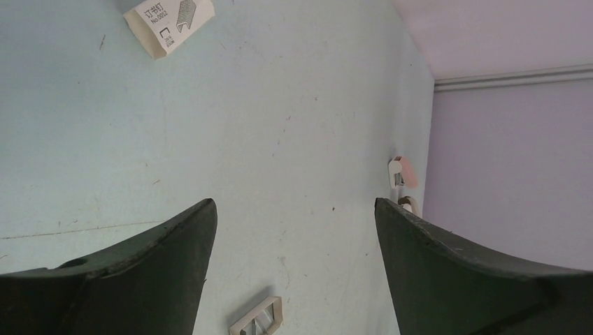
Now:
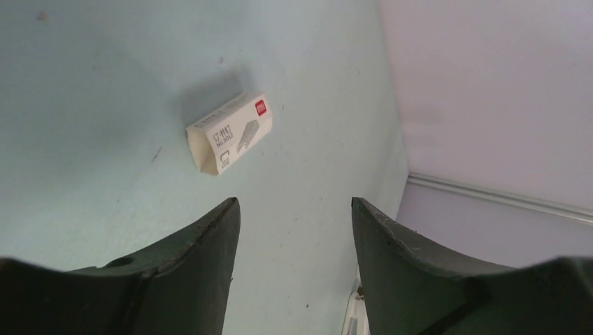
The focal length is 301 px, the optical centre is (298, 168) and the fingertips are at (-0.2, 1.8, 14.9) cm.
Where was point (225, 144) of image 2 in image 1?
[161, 21]
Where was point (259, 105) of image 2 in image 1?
out of view
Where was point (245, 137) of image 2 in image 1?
[183, 15]
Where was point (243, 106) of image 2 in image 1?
out of view
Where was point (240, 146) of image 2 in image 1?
[180, 25]
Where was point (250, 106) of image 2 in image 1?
out of view
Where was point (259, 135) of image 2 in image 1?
[200, 16]
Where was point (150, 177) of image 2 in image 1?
[103, 62]
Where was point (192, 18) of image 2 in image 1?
out of view
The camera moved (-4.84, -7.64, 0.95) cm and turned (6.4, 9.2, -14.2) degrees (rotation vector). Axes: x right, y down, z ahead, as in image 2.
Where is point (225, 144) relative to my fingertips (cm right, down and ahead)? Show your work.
Match in image 1: (161, 21)
Lens distortion: small
Without the rotation = (161, 21) rotated by (-6.4, -9.2, 14.2) degrees = (147, 16)
Parallax in y = 16 - 144 = -128 px
Pixels from centre = 16 - 168 = -152 px
Depth = (focal length * move down - pixels from centre * move ahead) / parallax = (301 * (-7.64) - (-152) * 0.95) / (-128) = (-2299.64 - (-144.4)) / (-128) = -2155.24 / (-128) = 16.8 cm
Right of the camera = (x - centre x) * depth / focal length = (225 - 298) * 16.8 / 301 = -4.1 cm
Down from the camera = (y - centre y) * depth / focal length = (144 - 168) * 16.8 / 301 = -1.3 cm
From the fingertips = (right, down, depth) - fingertips = (-4.1, -1.3, 16.8) - (-0.2, 1.8, 14.9) = (-3.9, -3.1, 1.9) cm
Between the fingers? no
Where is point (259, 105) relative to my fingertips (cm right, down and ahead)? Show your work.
Match in image 1: out of view, so can't triangulate
Estimated depth ~ 18.5 cm
Right of the camera = (x - centre x) * depth / focal length = (259 - 298) * 18.5 / 301 = -2.4 cm
Down from the camera = (y - centre y) * depth / focal length = (105 - 168) * 18.5 / 301 = -3.9 cm
From the fingertips = (right, down, depth) - fingertips = (-2.4, -3.9, 18.5) - (-0.2, 1.8, 14.9) = (-2.2, -5.7, 3.6) cm
Between the fingers? no
